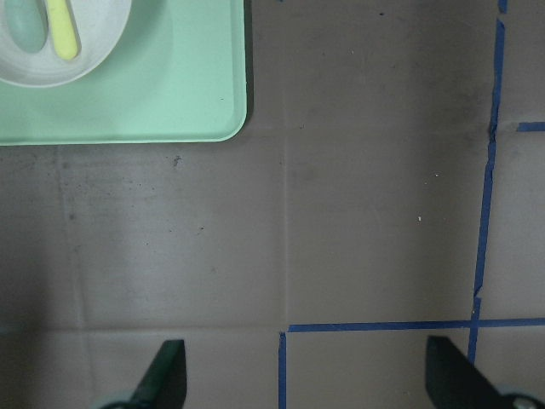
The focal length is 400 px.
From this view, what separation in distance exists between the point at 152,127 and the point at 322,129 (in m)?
0.184

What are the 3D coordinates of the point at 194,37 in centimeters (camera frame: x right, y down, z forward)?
(-8.2, -17.6, 41.1)

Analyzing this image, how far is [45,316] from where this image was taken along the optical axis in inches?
18.52

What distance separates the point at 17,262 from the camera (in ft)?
1.498

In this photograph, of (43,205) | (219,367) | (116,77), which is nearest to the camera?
(116,77)

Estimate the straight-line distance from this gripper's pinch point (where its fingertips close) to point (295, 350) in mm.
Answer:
347

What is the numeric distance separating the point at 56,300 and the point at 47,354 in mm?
73

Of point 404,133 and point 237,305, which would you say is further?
point 237,305

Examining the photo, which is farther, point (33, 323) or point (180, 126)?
point (33, 323)

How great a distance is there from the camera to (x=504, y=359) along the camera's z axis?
49.3 cm

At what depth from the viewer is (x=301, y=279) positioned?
0.467 metres

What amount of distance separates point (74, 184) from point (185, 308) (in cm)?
19.0

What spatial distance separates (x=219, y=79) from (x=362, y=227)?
0.228 m

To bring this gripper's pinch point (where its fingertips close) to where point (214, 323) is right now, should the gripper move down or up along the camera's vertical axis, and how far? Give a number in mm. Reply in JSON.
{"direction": "down", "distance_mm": 84}

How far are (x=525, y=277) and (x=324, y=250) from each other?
245 mm

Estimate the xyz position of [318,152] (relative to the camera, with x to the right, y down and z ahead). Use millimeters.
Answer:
(50, -60, 437)

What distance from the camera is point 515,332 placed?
48.5 centimetres

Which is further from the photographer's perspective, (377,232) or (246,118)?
(377,232)

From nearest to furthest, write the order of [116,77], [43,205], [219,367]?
[116,77] → [43,205] → [219,367]

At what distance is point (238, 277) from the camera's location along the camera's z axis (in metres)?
0.465

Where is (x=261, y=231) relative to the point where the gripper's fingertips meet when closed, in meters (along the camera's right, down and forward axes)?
(-0.027, -0.029, 0.294)

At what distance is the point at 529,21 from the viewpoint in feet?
1.352

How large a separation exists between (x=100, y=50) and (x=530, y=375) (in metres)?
0.636

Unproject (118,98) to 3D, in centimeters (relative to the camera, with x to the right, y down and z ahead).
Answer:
(-16.5, -11.5, 42.2)

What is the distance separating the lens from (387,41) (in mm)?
415

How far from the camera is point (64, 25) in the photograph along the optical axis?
39.9 cm

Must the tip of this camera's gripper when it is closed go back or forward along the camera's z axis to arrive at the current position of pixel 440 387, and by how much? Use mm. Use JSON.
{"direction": "back", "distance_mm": 28}
